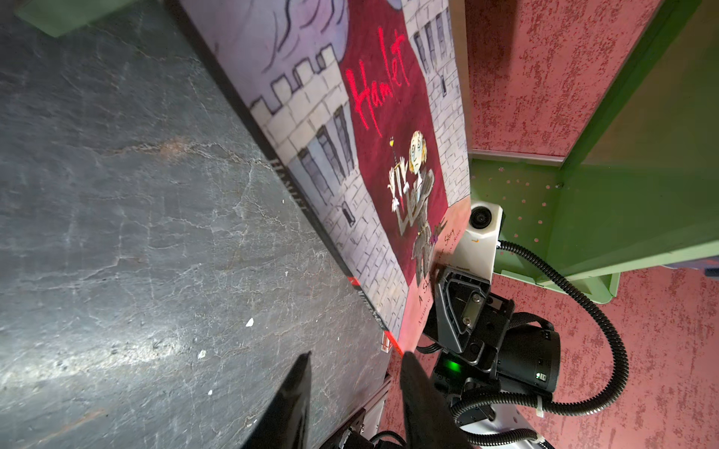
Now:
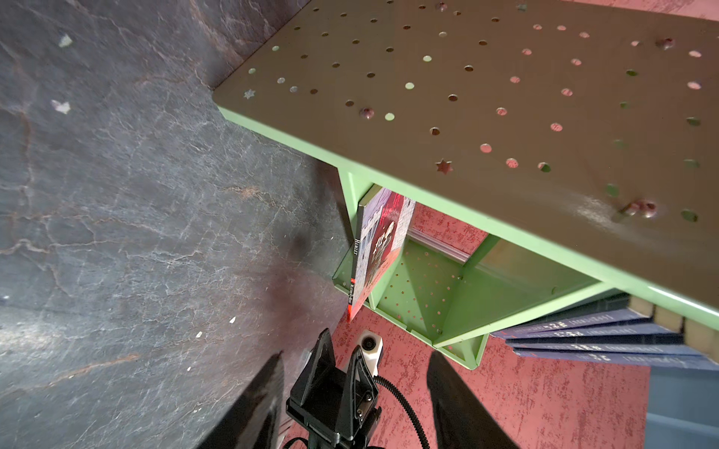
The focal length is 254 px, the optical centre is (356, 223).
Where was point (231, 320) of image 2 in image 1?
[248, 323]
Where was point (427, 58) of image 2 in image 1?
out of view
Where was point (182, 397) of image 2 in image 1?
[219, 421]
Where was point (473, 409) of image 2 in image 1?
on the gripper
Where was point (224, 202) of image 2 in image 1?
[128, 172]
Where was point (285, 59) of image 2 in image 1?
out of view
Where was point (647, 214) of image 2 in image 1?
out of view
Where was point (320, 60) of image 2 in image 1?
out of view
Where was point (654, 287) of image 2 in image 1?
out of view
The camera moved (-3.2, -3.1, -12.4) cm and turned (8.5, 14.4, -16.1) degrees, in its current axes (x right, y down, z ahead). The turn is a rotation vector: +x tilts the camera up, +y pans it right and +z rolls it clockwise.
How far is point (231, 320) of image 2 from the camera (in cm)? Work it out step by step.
Match in image 1: (248, 323)
Lens distortion: small
Without the rotation = (248, 323) rotated by (-8.5, -14.4, 16.1) degrees = (112, 338)
Parallax in x = 112 - 231 = -119 px
Pixels from centre = 112 - 356 = -244 px
Depth = (focal length * move right - pixels from centre * move ahead) / parallax = (254 * (-3.2) - (-244) * (-12.4)) / (-119) = (-812.8 - 3025.6) / (-119) = -3838.4 / (-119) = 32.3 cm
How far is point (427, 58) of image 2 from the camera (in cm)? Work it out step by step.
Match in image 1: out of view, so can't triangulate
Depth ~ 18.2 cm
